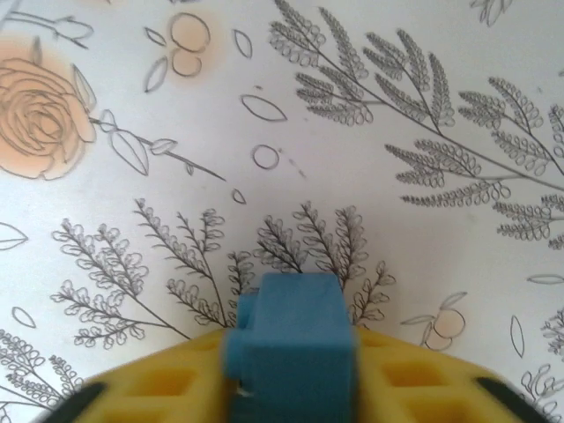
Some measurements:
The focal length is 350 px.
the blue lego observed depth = 62 millimetres
